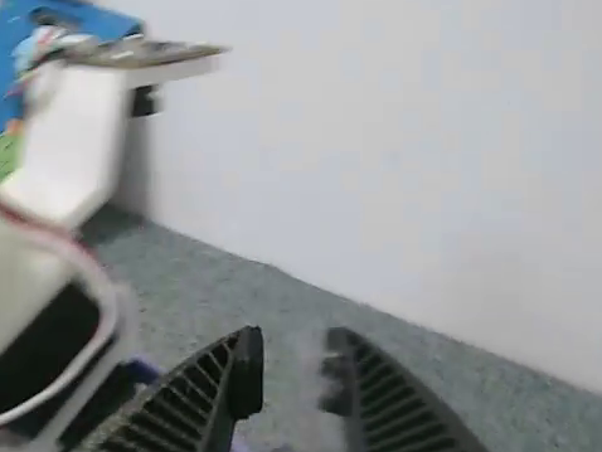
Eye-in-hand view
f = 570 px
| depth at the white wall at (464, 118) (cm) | 44.8 |
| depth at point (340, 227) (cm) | 54.6 |
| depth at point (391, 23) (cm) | 45.1 |
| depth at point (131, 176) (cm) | 67.2 |
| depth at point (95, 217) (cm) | 62.6 |
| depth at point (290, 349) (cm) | 46.8 |
